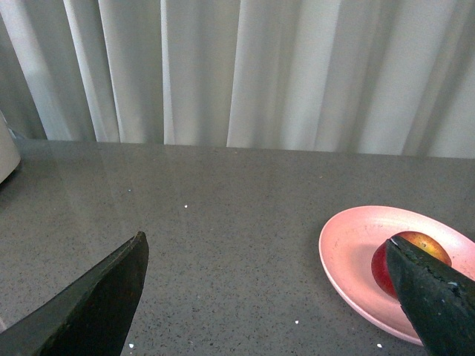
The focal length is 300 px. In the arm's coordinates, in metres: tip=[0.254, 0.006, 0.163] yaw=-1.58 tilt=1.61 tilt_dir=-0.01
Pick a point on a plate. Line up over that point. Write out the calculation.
Plate: at (352, 235)
Where the gripper would land: below the picture
Gap right in the picture ≈ 0.174 m
Gap up in the picture ≈ 0.285 m
Picture right, in the arm's axes = (cos(yaw), sin(yaw)) = (cos(-1.58), sin(-1.58)) = (-0.009, -1.000)
Picture up, in the arm's axes = (-sin(yaw), cos(yaw)) = (1.000, -0.009)
Move = gap right · picture right + gap up · picture up = 0.174 · (-0.009, -1.000) + 0.285 · (1.000, -0.009) = (0.283, -0.177) m
Goal = tip + move = (0.254, 0.006) + (0.283, -0.177) = (0.537, -0.171) m
Length of the move = √(0.283² + (-0.177)²) = 0.334 m
Lined up before moving (within 0.02 m)? 0.334 ≥ 0.02, so no
